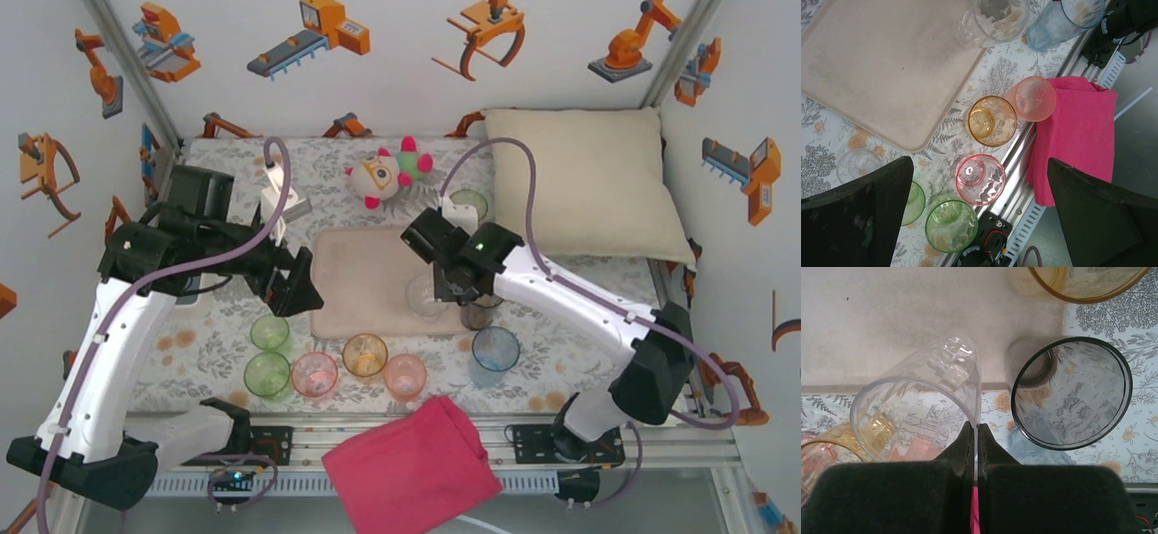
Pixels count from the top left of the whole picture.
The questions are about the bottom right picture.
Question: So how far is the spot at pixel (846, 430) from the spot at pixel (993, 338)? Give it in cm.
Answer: roughly 20.3 cm

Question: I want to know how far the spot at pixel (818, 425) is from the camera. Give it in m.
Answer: roughly 0.312 m

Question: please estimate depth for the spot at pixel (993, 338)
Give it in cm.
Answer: roughly 27.0 cm

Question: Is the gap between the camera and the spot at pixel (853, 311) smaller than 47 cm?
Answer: yes

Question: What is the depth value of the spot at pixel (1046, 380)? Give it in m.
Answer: roughly 0.280 m

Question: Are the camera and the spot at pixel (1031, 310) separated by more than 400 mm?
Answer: no

